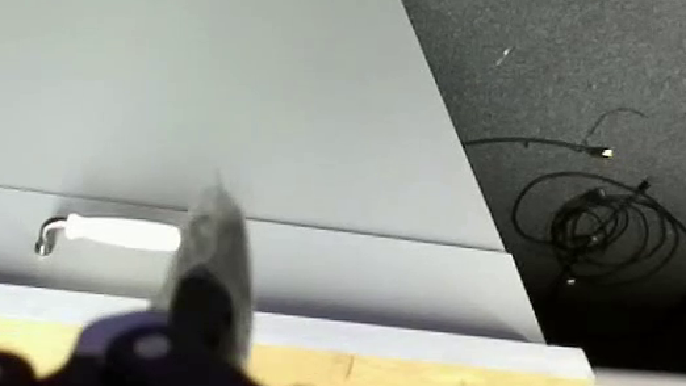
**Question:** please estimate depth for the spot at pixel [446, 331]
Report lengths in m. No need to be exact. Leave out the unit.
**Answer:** 0.64

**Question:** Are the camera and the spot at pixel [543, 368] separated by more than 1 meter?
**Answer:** no

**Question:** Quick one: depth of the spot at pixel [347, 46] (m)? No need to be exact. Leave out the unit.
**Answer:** 0.92

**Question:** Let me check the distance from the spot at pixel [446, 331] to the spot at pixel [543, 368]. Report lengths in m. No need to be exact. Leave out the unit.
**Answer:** 0.07

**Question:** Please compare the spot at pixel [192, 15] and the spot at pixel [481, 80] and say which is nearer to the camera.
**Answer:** spot at pixel [192, 15]

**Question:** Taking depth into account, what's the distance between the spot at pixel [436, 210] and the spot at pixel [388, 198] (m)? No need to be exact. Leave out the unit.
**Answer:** 0.04

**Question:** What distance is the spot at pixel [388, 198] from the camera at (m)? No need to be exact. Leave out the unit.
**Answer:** 0.74

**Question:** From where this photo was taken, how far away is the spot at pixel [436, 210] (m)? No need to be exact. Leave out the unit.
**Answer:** 0.74

